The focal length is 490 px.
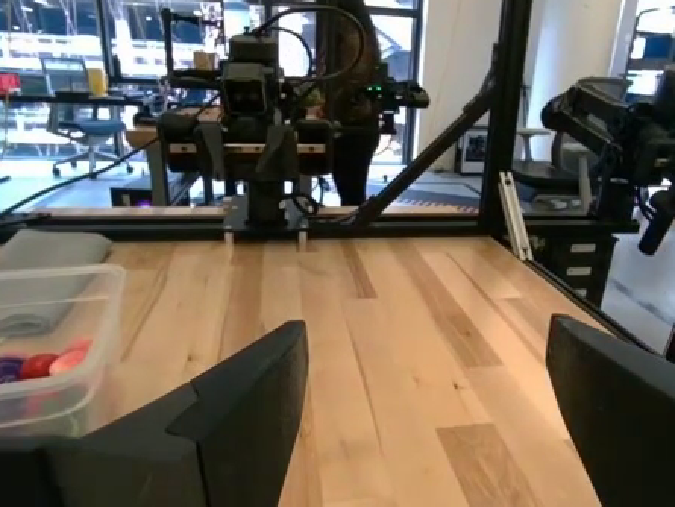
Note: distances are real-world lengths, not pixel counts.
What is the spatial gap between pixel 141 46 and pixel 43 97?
796 millimetres

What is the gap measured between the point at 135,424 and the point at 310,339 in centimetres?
41.9

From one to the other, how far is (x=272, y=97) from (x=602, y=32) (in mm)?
4776

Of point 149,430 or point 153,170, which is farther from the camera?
point 153,170

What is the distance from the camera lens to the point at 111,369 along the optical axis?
42.9 cm

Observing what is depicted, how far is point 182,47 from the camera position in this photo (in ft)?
12.747

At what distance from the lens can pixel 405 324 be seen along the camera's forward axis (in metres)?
0.510

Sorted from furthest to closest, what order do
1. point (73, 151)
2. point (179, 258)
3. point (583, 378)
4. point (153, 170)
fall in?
point (73, 151) > point (153, 170) > point (179, 258) > point (583, 378)

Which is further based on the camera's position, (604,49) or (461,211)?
(604,49)

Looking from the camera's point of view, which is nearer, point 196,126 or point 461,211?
point 196,126

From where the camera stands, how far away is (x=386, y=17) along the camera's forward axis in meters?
4.403

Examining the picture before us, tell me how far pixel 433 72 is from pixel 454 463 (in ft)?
15.124

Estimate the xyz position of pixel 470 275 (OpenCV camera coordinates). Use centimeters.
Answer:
(17.6, 2.9, 63.4)

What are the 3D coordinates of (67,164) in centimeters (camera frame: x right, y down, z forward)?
(-210.9, -69.8, 402.7)

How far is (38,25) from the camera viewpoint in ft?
12.650

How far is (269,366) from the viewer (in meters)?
0.082

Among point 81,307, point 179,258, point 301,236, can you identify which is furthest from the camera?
point 301,236

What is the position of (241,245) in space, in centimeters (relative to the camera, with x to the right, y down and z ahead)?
(-13.7, -1.2, 72.9)

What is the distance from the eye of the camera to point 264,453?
0.080 metres

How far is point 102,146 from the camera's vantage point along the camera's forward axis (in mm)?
4034

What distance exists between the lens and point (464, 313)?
53.4 cm

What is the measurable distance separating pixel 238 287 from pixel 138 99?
3.547 metres

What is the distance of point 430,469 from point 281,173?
1.172 ft
